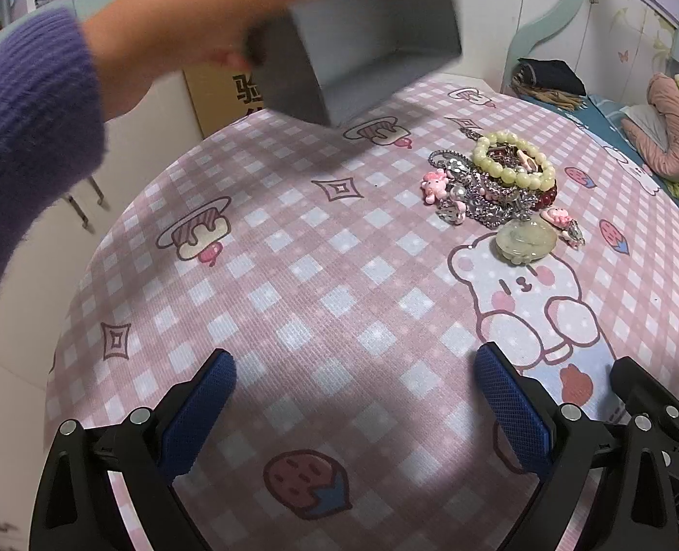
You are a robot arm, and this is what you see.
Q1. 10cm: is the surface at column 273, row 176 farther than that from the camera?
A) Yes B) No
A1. A)

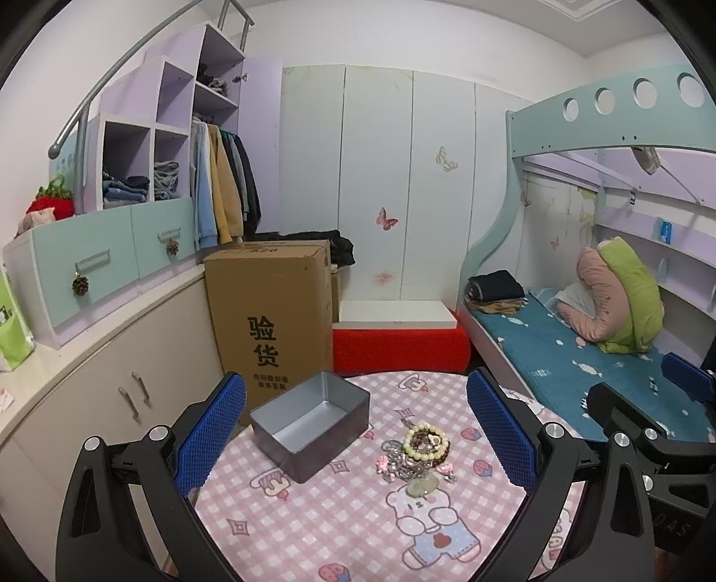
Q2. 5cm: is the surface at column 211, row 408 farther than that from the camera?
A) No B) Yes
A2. B)

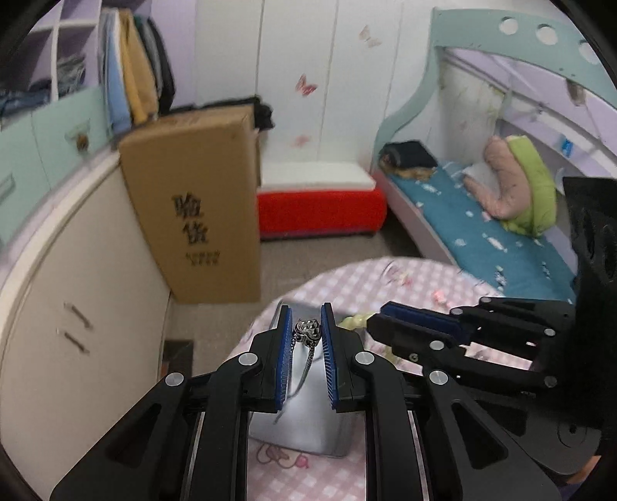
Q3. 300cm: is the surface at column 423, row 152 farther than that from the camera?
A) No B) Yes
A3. A)

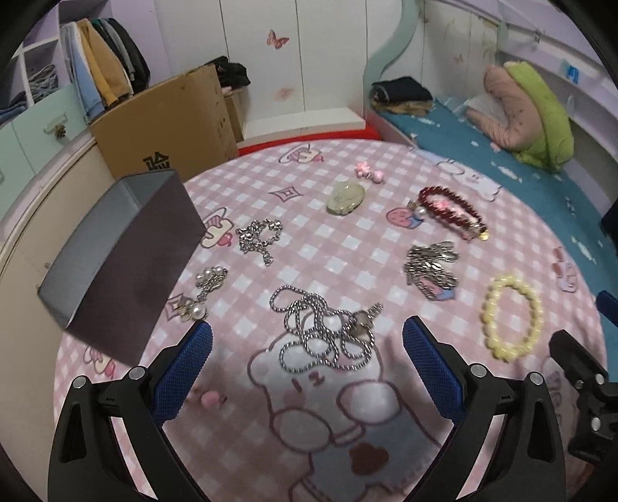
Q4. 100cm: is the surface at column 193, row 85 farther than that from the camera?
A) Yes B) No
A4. B)

